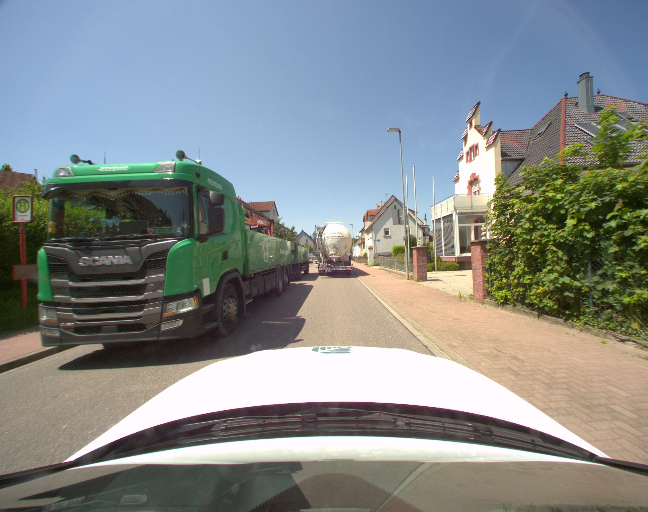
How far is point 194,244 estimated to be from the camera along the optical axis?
3840 mm

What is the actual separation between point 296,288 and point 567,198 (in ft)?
31.4

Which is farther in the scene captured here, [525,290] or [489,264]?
[489,264]

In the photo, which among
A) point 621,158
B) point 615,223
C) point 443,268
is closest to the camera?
point 615,223

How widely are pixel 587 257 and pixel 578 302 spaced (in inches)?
32.6

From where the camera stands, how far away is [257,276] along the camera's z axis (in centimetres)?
737

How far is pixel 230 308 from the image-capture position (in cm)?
478

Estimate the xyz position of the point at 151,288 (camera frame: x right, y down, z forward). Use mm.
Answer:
(-3031, 581, 4159)

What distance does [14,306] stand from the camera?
5.42 meters

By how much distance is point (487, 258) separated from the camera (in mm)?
6527

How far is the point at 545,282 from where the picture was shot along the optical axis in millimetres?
4682

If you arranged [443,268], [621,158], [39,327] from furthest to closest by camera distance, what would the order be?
[443,268] → [39,327] → [621,158]

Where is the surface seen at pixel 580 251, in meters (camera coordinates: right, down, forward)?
(4.35, -0.04, 4.19)

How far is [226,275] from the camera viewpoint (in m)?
4.79

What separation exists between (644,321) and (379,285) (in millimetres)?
8396

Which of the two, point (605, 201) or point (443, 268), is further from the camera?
point (443, 268)

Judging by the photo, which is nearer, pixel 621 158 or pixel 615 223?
pixel 615 223

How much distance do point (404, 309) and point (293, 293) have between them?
15.7 feet

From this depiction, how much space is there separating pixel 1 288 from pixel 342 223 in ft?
47.8

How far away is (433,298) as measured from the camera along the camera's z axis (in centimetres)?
769

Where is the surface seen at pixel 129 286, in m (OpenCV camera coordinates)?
(-3.42, 0.55, 4.17)

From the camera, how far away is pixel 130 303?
13.5 ft

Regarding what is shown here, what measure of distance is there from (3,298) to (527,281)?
1177 cm
